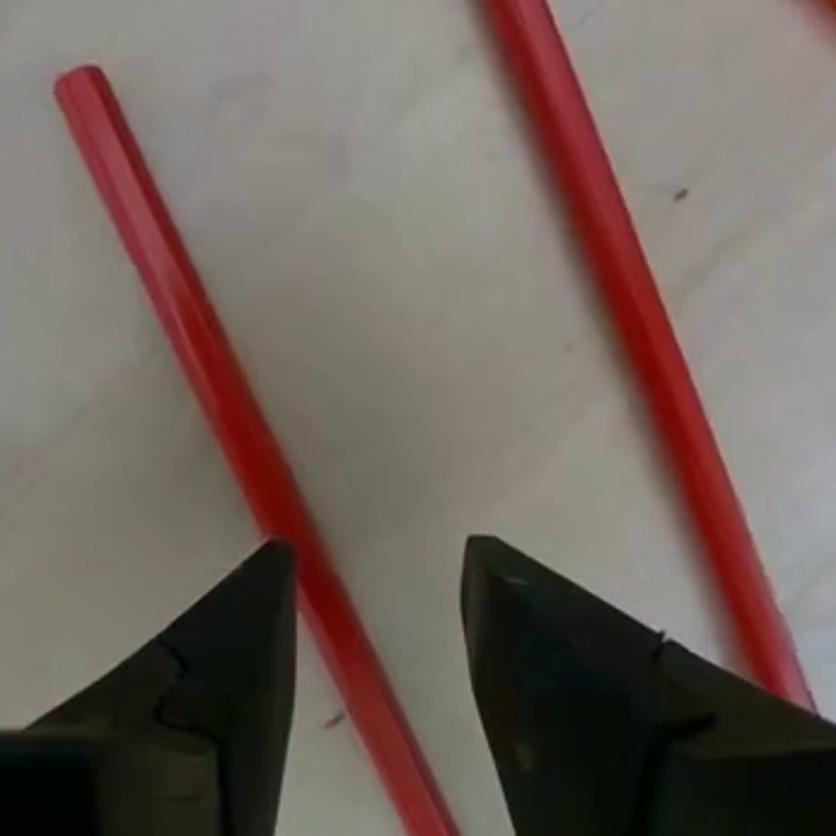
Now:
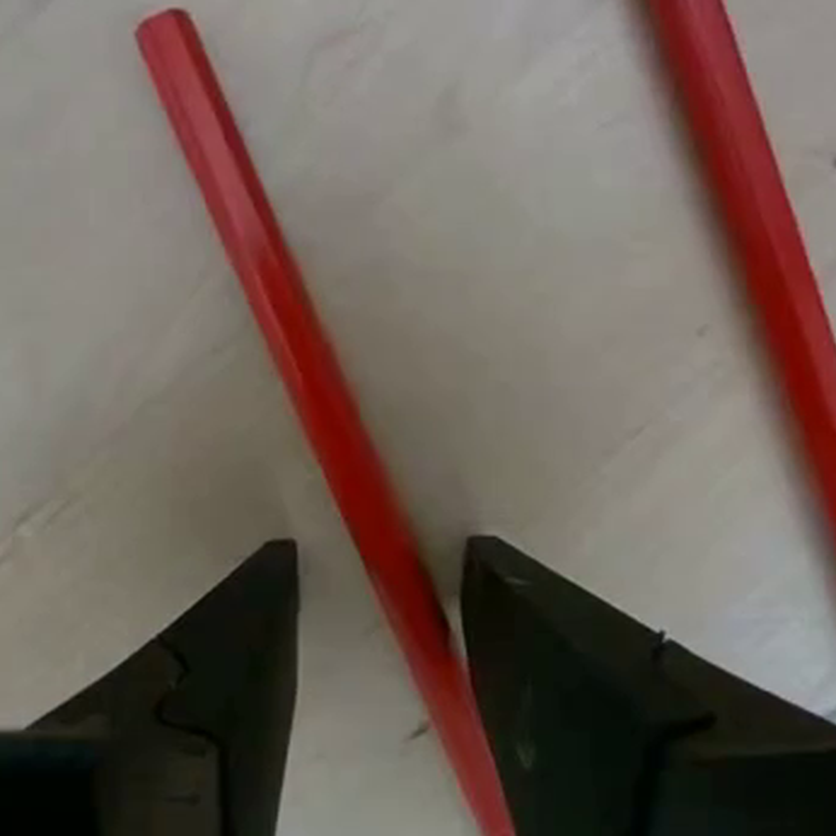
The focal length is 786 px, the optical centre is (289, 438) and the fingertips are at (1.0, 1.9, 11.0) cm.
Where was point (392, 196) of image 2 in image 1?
[294, 232]
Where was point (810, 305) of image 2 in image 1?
[657, 322]
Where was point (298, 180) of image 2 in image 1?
[206, 218]
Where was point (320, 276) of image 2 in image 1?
[230, 305]
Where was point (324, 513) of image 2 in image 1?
[240, 522]
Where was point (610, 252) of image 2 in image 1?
[486, 279]
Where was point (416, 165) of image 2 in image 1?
[312, 204]
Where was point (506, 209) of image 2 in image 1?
[393, 242]
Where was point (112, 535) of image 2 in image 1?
[40, 549]
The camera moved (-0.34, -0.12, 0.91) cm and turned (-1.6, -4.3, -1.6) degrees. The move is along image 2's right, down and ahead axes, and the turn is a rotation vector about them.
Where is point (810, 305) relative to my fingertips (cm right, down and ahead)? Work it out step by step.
Match in image 1: (657, 322)
Lens distortion: small
Corrected for the turn = (657, 322) rotated by (1.6, 4.3, 1.6) degrees = (737, 306)
Disparity in x = 737 - 810 = -73 px
Pixels from centre = 737 - 289 = 448 px
Depth = (focal length · move right - pixels from centre · move ahead) / disparity = (786 · (-0.34) - 448 · 0.91) / (-73) = (-267.24 - 407.68) / (-73) = -674.92 / (-73) = 9.2 cm
Right of the camera = (x - centre x) · depth / focal length = (810 - 289) · 9.2 / 786 = 6.1 cm
Down from the camera = (y - centre y) · depth / focal length = (305 - 438) · 9.2 / 786 = -1.6 cm
From the fingertips = (right, down, depth) - fingertips = (6.1, -1.6, 9.2) - (1.0, 1.9, 11.0) = (5.1, -3.5, -1.8) cm
Between the fingers? no
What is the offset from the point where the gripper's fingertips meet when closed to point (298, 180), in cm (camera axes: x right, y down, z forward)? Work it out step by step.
Match in image 1: (206, 218)
Lens distortion: small
Corrected for the turn = (206, 218) rotated by (1.6, 4.3, 1.6) degrees = (271, 194)
Disparity in x = 271 - 298 = -27 px
Pixels from centre = 271 - 289 = -18 px
Depth = (focal length · move right - pixels from centre · move ahead) / disparity = (786 · (-0.34) - (-18) · 0.91) / (-27) = (-267.24 - (-16.38)) / (-27) = -250.86 / (-27) = 9.3 cm
Right of the camera = (x - centre x) · depth / focal length = (298 - 289) · 9.3 / 786 = 0.1 cm
Down from the camera = (y - centre y) · depth / focal length = (180 - 438) · 9.3 / 786 = -3.1 cm
From the fingertips = (right, down, depth) - fingertips = (0.1, -3.1, 9.3) - (1.0, 1.9, 11.0) = (-0.9, -5.0, -1.7) cm
Between the fingers? no
